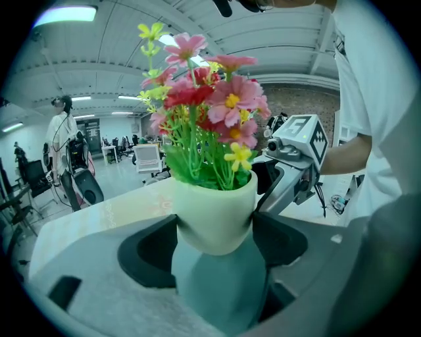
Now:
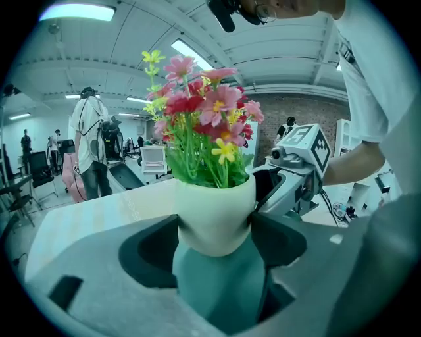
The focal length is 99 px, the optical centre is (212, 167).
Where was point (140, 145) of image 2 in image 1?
[135, 143]
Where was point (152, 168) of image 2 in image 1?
[147, 167]
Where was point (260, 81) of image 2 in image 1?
[255, 72]
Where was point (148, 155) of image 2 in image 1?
[141, 153]
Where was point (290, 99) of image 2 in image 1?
[286, 90]
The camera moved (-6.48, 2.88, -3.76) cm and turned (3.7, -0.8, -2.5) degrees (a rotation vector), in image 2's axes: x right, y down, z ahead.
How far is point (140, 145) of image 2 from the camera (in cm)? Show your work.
Same point in image 1: (135, 143)
Lens distortion: too large to triangulate
Estimated depth ≈ 380.5 cm
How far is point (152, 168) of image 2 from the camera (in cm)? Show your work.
Same point in image 1: (147, 167)
Lens distortion: too large to triangulate
Estimated depth ≈ 175.8 cm
